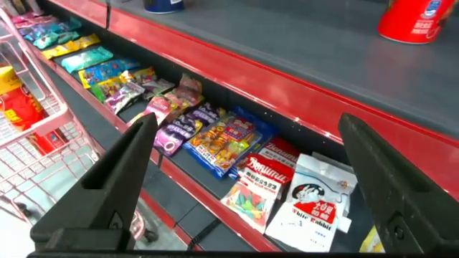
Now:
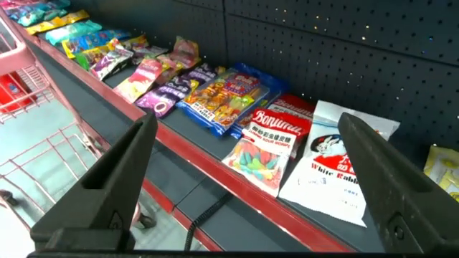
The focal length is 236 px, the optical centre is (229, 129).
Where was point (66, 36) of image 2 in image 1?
[81, 64]
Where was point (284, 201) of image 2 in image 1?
[269, 237]
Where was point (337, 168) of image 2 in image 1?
[311, 213]
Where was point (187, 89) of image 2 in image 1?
[192, 128]
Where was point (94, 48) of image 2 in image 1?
[107, 79]
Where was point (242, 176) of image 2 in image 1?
[236, 214]
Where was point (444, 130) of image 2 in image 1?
hidden
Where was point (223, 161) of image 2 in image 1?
[221, 200]
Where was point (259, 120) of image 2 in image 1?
[252, 165]
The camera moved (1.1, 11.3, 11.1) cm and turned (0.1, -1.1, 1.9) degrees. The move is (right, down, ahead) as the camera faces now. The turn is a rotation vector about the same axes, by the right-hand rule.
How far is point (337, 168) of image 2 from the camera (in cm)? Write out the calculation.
Match in image 1: (311, 213)
Lens distortion: small
With the camera's turn undone = (311, 213) rotated by (-0.1, 1.1, -1.9) degrees = (319, 211)
Disparity in y = 211 - 168 = 43 px
Pixels from centre = 211 - 129 = 82 px
Depth = (focal length * move down - pixels from centre * move ahead) / disparity = (236 * 11.3 - 82 * 11.1) / 43 = (2666.8 - 910.2) / 43 = 1756.6 / 43 = 40.9 cm
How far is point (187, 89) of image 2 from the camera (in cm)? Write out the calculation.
Match in image 1: (192, 128)
Lens distortion: small
With the camera's turn undone = (192, 128) rotated by (-0.1, 1.1, -1.9) degrees = (197, 130)
Disparity in y = 130 - 89 = 41 px
Pixels from centre = 130 - 129 = 1 px
Depth = (focal length * move down - pixels from centre * move ahead) / disparity = (236 * 11.3 - 1 * 11.1) / 41 = (2666.8 - 11.1) / 41 = 2655.7 / 41 = 64.8 cm
